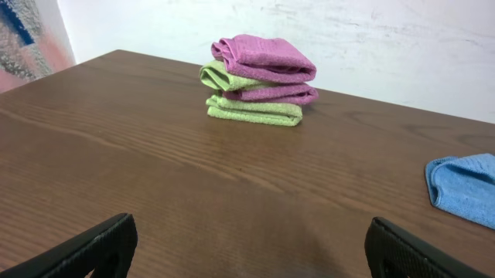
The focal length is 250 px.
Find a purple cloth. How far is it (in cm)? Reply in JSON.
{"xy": [261, 59], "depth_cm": 36.8}
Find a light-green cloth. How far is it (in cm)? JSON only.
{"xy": [279, 114], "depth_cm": 42.6}
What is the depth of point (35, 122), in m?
0.384
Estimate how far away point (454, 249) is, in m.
0.267
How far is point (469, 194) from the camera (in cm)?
32.3
